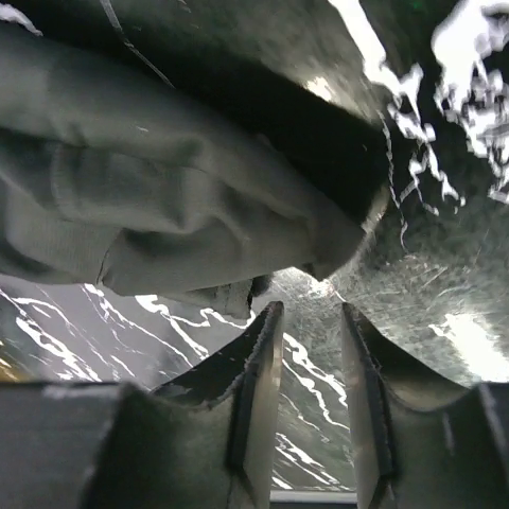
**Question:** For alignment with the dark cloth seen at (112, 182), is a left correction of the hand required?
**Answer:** yes

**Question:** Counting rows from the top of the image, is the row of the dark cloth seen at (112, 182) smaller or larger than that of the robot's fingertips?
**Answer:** smaller

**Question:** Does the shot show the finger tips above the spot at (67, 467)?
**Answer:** yes

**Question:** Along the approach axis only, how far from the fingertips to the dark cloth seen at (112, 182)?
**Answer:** 2 centimeters

